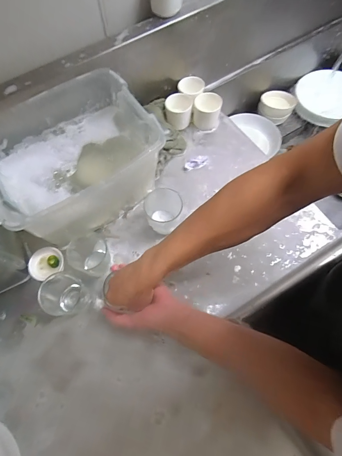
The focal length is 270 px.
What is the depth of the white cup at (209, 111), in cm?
68.7
